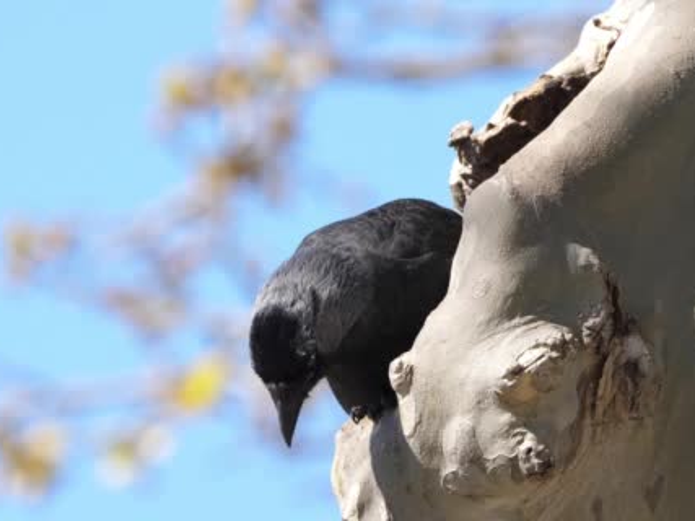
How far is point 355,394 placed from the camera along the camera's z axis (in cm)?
854

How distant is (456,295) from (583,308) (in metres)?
0.30

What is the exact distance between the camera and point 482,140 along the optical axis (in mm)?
7536

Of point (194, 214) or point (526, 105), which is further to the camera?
point (194, 214)

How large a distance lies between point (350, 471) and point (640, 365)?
0.86 metres

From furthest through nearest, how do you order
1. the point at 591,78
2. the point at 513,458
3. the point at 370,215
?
the point at 370,215 > the point at 591,78 > the point at 513,458

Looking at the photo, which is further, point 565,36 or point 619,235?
point 565,36

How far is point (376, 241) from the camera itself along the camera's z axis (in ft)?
29.2

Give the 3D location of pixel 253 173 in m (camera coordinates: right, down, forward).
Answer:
(-0.45, -0.42, 16.34)

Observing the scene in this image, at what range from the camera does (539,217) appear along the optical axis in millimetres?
6258

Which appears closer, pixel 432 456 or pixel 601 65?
pixel 432 456

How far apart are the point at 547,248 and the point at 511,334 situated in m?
0.24

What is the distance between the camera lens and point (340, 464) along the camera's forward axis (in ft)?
22.4

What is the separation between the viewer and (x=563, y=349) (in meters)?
5.87

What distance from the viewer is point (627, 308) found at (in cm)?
623

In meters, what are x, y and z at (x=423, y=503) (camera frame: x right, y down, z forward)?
(0.14, 0.45, 6.25)

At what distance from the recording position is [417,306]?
873 cm

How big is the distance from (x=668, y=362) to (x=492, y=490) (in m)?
0.46

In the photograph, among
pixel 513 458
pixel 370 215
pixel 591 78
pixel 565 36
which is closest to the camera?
pixel 513 458

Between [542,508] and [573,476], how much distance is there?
8 cm

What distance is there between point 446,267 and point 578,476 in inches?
111

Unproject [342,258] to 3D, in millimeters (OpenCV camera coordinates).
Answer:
(-13, -6, 8883)

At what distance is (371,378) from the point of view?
858cm
